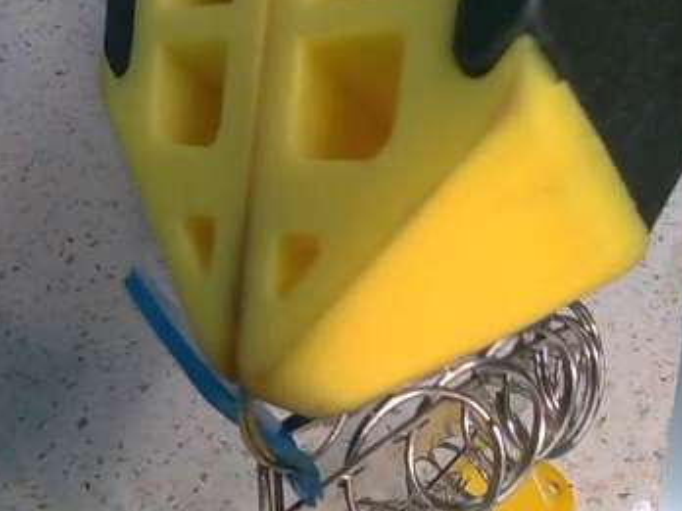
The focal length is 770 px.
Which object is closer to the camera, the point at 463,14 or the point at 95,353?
the point at 463,14

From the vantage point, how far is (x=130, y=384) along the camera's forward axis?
0.856 ft

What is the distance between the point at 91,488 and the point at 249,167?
20.0cm

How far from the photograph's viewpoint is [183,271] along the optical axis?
76 mm

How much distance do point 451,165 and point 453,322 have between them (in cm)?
1.9

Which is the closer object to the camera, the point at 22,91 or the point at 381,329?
the point at 381,329

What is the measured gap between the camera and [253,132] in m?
0.07

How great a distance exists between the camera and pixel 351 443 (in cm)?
23.3

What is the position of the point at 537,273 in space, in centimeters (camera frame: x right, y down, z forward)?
(1.7, 0.2, 7.0)

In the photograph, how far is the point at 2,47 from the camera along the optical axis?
0.36 metres

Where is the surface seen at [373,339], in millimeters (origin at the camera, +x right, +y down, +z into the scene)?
(3, 8, 69)

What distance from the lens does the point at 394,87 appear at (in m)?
0.07

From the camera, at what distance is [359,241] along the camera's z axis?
6.2cm

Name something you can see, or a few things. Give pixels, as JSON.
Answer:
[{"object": "blue tag", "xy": [171, 329]}]

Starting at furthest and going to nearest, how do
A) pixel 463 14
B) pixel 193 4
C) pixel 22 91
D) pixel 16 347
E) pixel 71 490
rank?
pixel 22 91 → pixel 16 347 → pixel 71 490 → pixel 193 4 → pixel 463 14

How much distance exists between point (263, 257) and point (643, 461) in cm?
23.2

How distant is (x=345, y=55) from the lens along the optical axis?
6.6 cm
